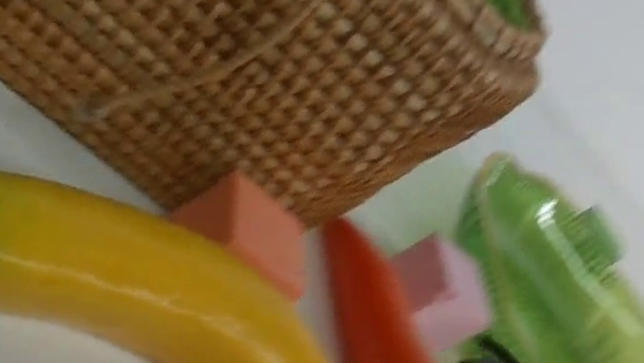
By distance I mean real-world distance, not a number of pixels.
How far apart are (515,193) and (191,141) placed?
0.329 m

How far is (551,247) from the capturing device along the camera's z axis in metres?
0.632

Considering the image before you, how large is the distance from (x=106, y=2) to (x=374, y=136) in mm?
94

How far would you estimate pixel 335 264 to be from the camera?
17.60 inches

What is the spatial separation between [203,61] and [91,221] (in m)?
0.065

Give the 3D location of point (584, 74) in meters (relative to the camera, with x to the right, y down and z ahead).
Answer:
(0.225, -0.093, 0.930)

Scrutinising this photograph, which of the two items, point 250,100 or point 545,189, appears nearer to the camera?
point 250,100

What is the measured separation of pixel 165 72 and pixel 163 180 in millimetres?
44

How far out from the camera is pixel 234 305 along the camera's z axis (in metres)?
0.298

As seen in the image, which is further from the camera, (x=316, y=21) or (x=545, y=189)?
(x=545, y=189)

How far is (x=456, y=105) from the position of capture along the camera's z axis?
329mm

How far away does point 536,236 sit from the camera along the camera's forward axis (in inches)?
24.71

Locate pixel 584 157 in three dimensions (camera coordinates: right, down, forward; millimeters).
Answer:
(238, -22, 982)

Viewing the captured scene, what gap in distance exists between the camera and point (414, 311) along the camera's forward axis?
45.7 centimetres

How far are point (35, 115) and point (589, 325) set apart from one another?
40.8 centimetres

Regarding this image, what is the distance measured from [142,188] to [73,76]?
50mm

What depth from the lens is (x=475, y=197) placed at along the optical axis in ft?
1.945

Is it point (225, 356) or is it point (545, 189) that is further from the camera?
point (545, 189)

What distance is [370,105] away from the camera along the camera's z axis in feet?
1.061

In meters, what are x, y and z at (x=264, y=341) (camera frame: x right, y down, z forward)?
(-0.017, 0.047, 0.303)

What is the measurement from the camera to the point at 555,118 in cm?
94.9
